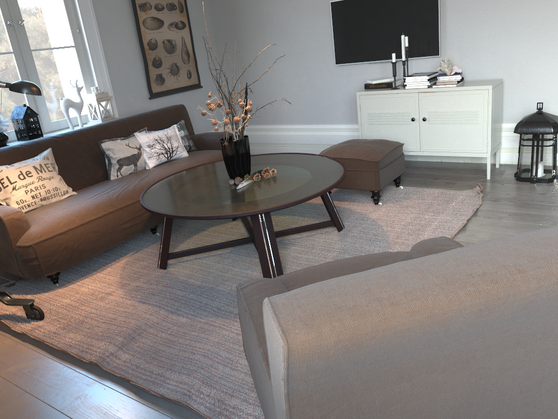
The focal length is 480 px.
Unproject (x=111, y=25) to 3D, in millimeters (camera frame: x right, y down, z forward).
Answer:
(-1579, -1704, 4568)

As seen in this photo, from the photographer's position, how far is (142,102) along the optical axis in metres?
4.94

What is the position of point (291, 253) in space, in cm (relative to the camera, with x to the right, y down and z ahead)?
(8, 30, 306)

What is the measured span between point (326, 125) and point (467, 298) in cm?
440

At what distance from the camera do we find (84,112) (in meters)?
4.46

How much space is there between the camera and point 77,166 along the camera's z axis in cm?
370

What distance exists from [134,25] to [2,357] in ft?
11.4

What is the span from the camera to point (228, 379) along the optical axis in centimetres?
198

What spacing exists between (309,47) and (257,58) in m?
0.70

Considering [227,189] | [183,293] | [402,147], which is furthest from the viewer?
[402,147]

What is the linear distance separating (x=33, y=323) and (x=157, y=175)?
4.71 ft

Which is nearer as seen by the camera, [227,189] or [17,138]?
[227,189]

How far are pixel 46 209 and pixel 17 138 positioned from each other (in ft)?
3.67

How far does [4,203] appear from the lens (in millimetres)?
3152

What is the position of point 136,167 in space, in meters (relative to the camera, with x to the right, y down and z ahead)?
(-1.15, -0.31, 3.89)

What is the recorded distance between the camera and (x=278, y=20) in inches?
203

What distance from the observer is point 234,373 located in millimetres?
2002

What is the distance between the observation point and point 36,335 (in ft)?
8.07

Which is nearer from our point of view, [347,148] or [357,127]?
[347,148]

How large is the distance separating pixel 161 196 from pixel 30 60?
81.9 inches

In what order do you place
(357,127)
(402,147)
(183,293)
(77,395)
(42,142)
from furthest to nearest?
(357,127) → (402,147) → (42,142) → (183,293) → (77,395)

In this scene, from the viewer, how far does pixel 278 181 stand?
2.93m

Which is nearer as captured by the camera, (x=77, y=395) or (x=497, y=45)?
(x=77, y=395)
